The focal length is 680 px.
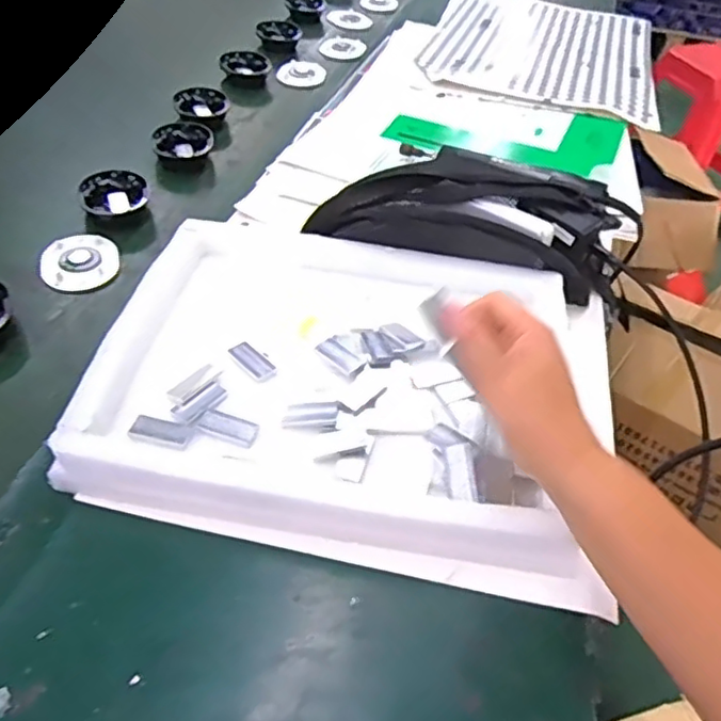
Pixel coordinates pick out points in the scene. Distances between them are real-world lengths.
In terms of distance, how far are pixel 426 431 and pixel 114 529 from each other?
227 mm

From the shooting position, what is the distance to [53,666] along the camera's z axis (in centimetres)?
39.0

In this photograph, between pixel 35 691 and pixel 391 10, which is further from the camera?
pixel 391 10

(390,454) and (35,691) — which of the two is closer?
(35,691)

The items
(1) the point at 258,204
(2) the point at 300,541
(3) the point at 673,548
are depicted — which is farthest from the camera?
(1) the point at 258,204

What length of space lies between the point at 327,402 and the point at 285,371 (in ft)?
0.18

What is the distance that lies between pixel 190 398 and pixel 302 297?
147mm

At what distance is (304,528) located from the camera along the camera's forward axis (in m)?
0.45

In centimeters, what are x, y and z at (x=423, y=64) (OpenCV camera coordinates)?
(9.7, -45.4, 104.2)

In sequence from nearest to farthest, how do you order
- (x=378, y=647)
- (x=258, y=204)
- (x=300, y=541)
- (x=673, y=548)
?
(x=673, y=548)
(x=378, y=647)
(x=300, y=541)
(x=258, y=204)

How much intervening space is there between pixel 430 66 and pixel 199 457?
2.604ft

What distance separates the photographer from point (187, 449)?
476 mm

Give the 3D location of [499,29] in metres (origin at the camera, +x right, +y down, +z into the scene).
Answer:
(0.245, -0.583, 1.196)

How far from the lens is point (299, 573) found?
1.450ft

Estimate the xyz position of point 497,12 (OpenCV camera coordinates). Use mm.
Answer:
(258, -656, 1281)

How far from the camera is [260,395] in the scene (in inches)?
20.53

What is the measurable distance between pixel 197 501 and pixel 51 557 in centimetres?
9.7

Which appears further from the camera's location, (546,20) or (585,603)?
(546,20)

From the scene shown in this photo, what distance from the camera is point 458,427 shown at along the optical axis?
50.5 centimetres

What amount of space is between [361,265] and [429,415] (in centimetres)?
18.4

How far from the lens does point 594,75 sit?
1.05 metres

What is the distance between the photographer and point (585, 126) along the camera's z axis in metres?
0.92

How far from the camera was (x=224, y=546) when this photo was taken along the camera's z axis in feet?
1.48
